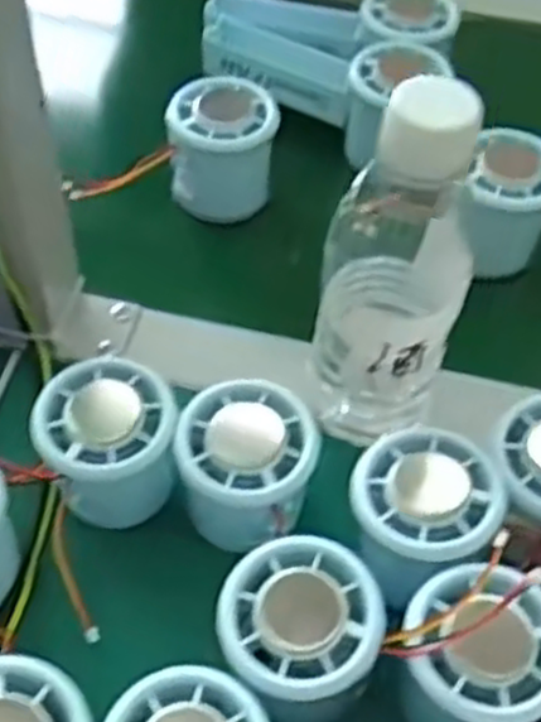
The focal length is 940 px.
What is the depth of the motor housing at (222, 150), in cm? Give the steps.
Edges: (222, 75), (222, 224)
True size ≈ 8.2 cm
Size in the image = 224 - 75 = 149 px
Distance from the camera = focal length * true size / size in the image = 940 * 8.2 / 149 = 51.7 cm
